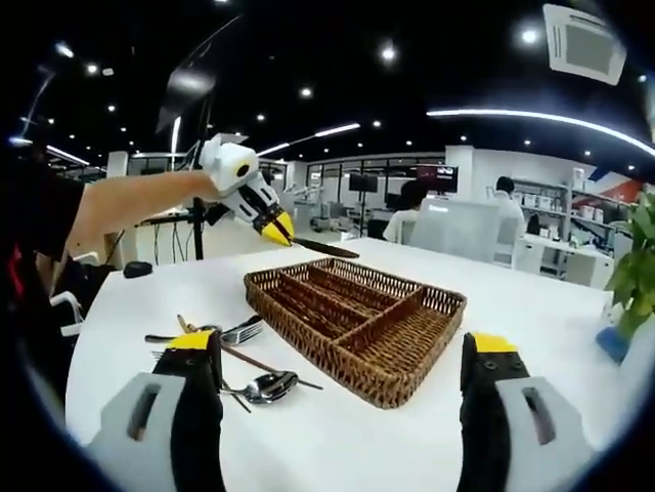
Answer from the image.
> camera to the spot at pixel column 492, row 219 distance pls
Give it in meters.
Maybe 0.797 m.
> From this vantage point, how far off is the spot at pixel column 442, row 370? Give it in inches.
Looks like 9.1 in.
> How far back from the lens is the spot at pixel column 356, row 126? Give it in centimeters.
I'd say 429.5 cm.
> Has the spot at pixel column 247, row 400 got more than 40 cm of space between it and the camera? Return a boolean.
false
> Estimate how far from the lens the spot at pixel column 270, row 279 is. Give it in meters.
That's 0.436 m.
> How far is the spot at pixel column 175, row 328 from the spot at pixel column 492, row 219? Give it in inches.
Roughly 44.2 in.
